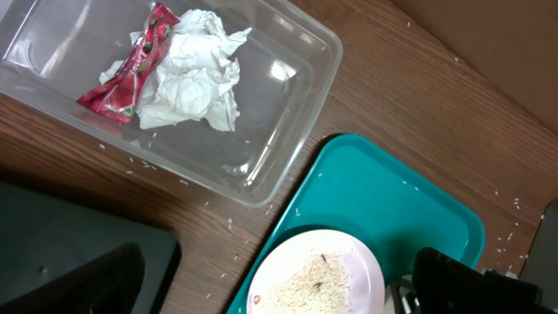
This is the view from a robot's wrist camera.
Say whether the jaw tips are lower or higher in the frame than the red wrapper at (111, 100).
Lower
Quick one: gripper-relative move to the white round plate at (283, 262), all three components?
5mm to the right, 211mm down and 198mm forward
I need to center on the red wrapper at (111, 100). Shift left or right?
Left
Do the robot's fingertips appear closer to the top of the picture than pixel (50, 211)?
No
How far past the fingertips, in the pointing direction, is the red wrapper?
217mm
